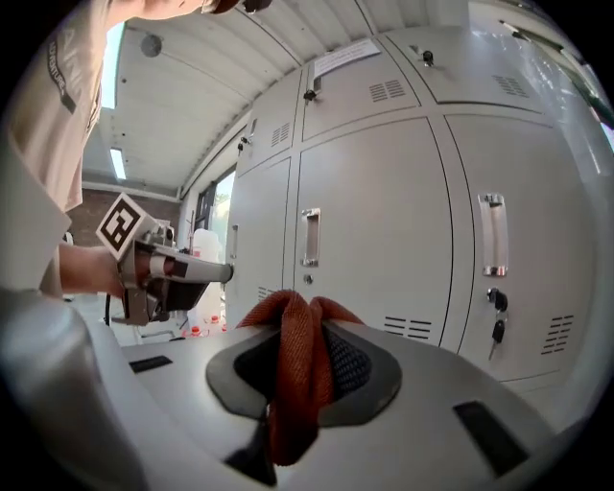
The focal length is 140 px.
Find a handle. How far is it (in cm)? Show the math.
Pixel: (310, 215)
Edge pixels: (309, 267), (311, 209)
Size in pixels = √((311 - 309)² + (267 - 209)²) = 58 px
Actual size ≈ 11.0 cm
Depth = focal length · actual size / size in pixels = 140 · 11.0 / 58 = 26.6 cm
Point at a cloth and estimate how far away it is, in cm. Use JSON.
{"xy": [297, 362], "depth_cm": 7.0}
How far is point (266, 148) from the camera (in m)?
0.39
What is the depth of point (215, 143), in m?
1.76
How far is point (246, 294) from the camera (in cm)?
38.2
